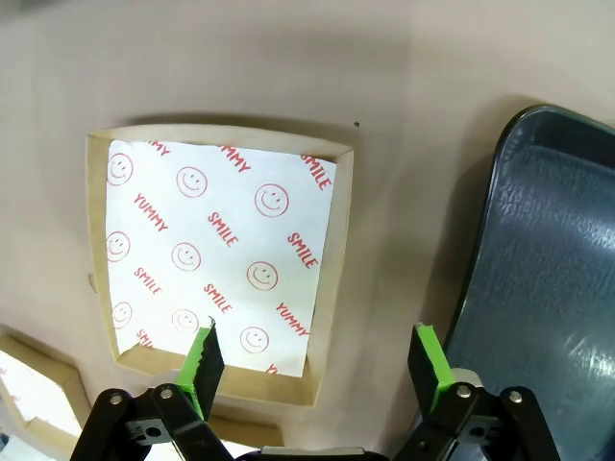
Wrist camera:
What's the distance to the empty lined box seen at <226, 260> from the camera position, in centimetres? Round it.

19 centimetres

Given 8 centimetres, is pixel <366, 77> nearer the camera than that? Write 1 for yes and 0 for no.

0

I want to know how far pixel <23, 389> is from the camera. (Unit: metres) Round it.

0.26 metres

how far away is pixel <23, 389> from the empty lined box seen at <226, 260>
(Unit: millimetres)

304 millimetres

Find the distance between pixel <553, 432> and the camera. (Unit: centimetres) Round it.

22 centimetres

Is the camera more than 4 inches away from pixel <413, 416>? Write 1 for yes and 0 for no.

1

